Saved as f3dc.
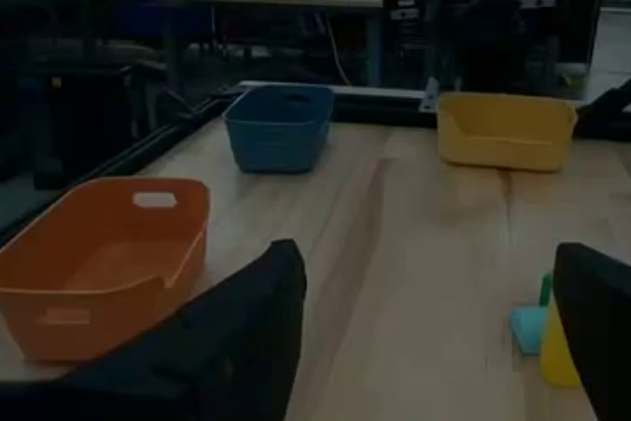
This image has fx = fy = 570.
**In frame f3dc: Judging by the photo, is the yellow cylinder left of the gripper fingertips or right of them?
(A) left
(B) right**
B

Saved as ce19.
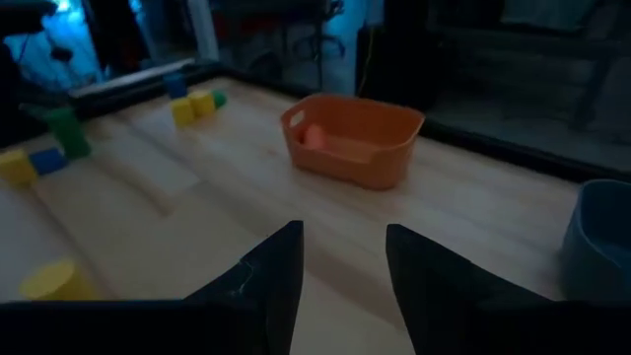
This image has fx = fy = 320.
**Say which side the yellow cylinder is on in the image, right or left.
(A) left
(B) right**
A

